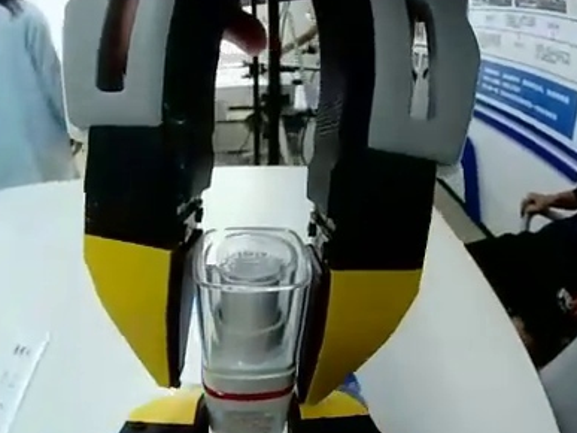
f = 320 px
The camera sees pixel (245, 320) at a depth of 2.7in.
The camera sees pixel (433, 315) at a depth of 13.1in.
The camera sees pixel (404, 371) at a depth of 10.7in.
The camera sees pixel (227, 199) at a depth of 21.3in.
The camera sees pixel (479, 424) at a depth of 8.4in.
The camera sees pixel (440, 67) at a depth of 2.0in.
